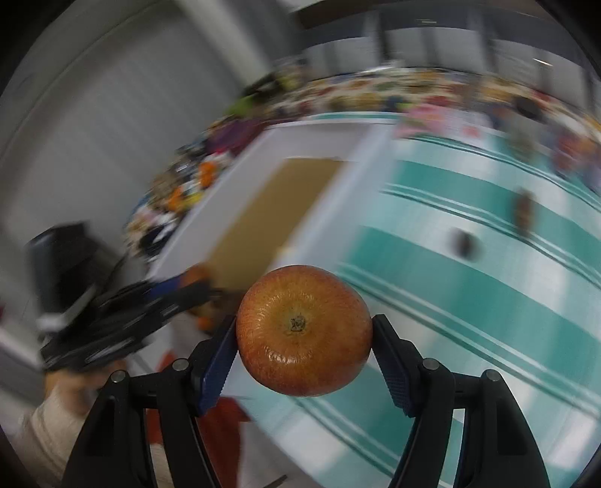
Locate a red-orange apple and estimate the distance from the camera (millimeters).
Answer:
[304, 330], 86 millimeters

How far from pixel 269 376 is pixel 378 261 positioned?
270 mm

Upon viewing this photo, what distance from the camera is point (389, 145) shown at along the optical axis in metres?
0.34

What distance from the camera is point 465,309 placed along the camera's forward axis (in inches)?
9.05

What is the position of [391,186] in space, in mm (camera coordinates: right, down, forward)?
(157, -128, 382)

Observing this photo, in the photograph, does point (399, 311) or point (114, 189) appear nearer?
point (399, 311)

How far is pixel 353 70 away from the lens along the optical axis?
1.00 metres

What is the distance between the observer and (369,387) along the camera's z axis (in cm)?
23.8

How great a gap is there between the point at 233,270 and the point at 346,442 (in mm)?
357

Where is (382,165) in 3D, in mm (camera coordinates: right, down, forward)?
(129, -152, 343)

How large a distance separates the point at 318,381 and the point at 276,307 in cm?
3.5

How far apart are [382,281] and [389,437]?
0.21 m

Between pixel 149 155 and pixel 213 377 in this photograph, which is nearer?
pixel 213 377

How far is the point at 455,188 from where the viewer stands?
317mm

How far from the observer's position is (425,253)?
29.3cm

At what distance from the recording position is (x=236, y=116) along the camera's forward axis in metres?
1.35

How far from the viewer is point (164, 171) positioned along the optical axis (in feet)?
3.79

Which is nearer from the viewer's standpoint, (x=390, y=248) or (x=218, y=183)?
(x=390, y=248)
